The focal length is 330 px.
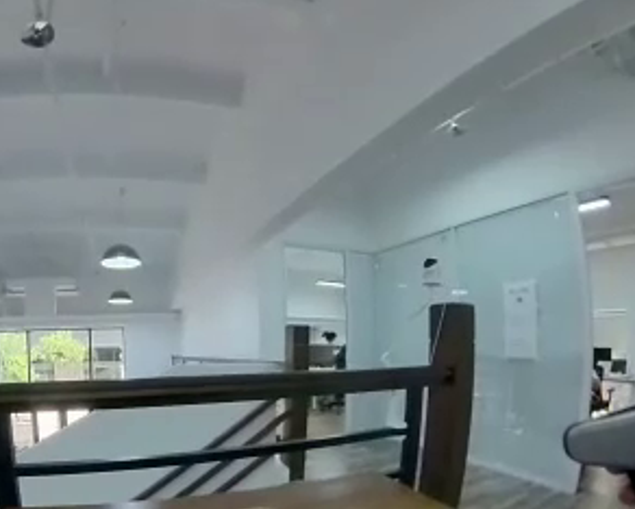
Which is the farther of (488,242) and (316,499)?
(488,242)

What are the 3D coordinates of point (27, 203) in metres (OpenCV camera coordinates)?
(-4.215, -1.152, 3.915)

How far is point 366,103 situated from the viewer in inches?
79.32

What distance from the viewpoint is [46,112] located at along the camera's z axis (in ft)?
9.585

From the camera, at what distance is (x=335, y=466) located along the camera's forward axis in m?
2.952

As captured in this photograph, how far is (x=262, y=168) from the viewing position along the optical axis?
3220 millimetres

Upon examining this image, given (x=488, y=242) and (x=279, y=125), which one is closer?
(x=279, y=125)

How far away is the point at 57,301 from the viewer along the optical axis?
432.3cm

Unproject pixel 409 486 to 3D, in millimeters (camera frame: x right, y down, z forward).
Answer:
(442, 883, 1159)

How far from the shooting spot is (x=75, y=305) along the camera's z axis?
4.458 metres

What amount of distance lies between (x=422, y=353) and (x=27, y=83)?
17.108 ft

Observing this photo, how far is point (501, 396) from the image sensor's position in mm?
3138

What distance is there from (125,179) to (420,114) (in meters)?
4.143

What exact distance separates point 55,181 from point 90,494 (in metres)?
4.267

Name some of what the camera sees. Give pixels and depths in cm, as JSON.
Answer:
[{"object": "railing", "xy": [46, 390], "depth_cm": 55.7}]

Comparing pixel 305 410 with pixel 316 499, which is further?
pixel 305 410

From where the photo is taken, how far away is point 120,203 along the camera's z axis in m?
4.817

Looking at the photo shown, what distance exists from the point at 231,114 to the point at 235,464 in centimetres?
379.3
